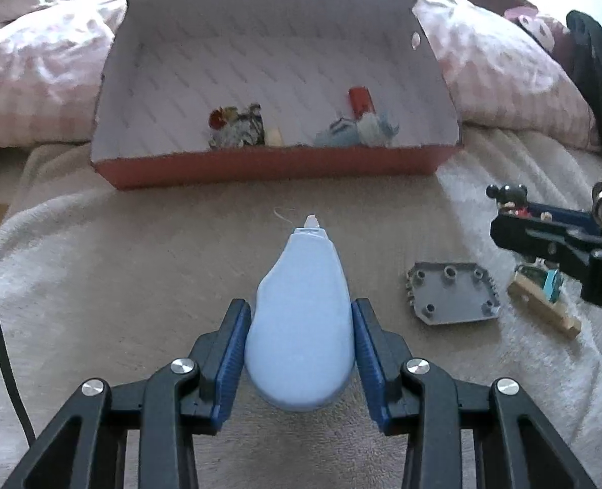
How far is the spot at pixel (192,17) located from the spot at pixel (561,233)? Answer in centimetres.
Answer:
Best guess: 32.4 cm.
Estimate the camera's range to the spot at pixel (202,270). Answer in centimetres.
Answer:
Depth: 17.6 cm.
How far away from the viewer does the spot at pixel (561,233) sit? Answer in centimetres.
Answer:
I'd say 10.8 cm.
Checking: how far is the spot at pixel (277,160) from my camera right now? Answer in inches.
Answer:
It's 7.9 in away.
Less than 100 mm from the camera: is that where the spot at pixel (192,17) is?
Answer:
No
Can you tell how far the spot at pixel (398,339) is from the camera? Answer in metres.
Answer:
0.095 m or so.
